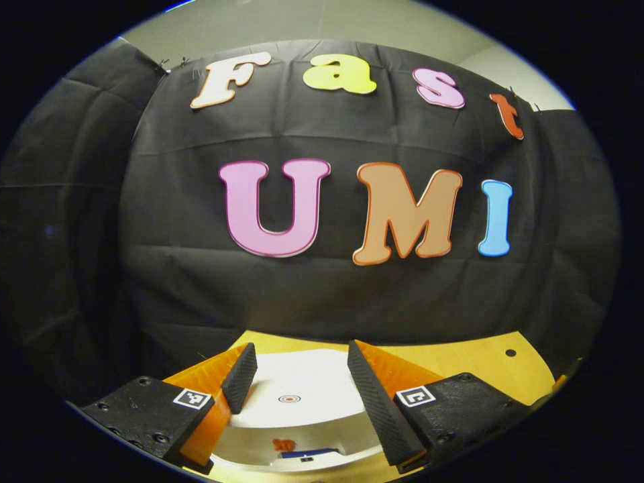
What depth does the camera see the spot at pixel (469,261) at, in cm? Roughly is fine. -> ~56 cm.
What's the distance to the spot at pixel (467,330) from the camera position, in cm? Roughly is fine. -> ~59 cm.
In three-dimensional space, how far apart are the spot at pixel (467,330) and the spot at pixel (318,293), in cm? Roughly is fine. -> ~60 cm.
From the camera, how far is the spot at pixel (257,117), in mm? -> ~499 mm.
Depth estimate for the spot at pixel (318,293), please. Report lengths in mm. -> ~601 mm.
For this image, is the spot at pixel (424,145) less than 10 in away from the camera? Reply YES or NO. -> NO.
